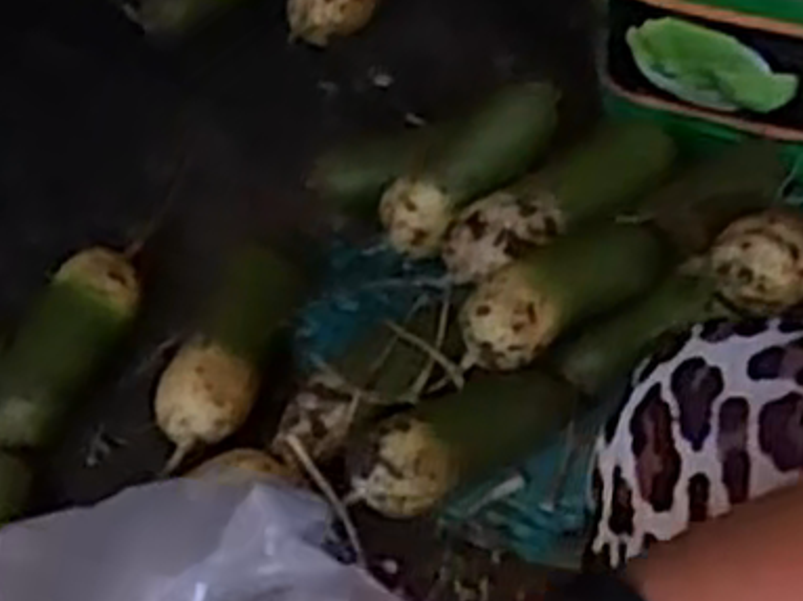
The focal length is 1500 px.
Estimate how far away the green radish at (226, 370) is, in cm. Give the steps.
Edges: (289, 254), (166, 470)
Real size ~ 17.0 cm
Apparent size = sqrt((289 - 166)**2 + (470 - 254)**2) = 249 px
Distance from the camera = focal length * real size / apparent size = 1500 * 17.0 / 249 = 102.4 cm
